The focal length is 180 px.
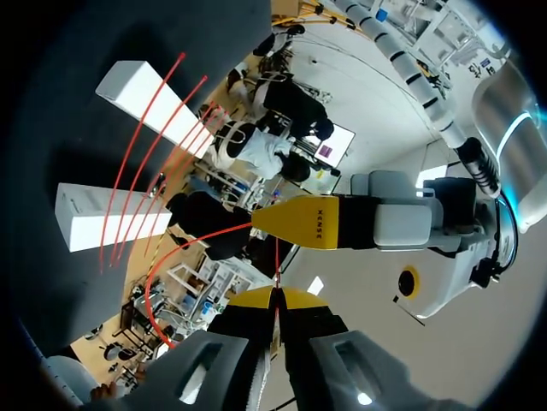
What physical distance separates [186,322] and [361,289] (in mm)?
2616

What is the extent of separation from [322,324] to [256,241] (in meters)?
1.593

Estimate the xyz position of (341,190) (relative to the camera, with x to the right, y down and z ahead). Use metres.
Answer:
(2.122, -0.629, 5.750)

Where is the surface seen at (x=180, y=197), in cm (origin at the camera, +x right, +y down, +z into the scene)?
(-79.8, -9.8, 132.9)

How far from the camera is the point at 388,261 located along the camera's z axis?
6.411 ft

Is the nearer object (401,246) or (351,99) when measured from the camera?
(401,246)

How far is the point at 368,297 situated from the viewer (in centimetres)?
188.5

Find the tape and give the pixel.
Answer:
(276,261)

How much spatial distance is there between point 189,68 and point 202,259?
4671 millimetres

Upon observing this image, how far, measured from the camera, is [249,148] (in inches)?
51.50

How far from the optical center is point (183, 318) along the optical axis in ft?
6.817

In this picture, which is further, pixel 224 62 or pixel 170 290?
pixel 170 290

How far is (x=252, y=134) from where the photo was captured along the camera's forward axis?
1.292 meters

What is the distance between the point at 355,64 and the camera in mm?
1646

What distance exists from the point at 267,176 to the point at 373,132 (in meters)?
2.679

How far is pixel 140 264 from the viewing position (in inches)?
64.97

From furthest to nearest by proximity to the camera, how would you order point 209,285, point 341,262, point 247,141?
point 341,262, point 209,285, point 247,141

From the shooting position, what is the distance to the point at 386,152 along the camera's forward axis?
3182mm
